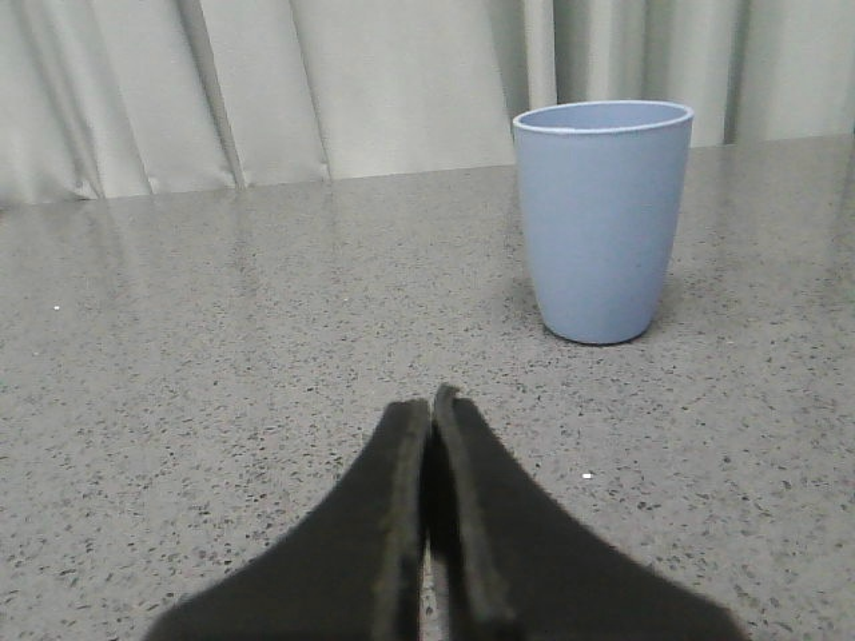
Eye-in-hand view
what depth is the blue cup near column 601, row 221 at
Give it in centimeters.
The range from the camera to the blue cup near column 601, row 221 is 28.1 centimeters.
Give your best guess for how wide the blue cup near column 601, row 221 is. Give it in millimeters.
A gripper closing on the blue cup near column 601, row 221 needs an opening of about 69 millimeters.
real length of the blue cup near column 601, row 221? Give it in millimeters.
Judging from the image, the blue cup near column 601, row 221 is about 121 millimeters long.
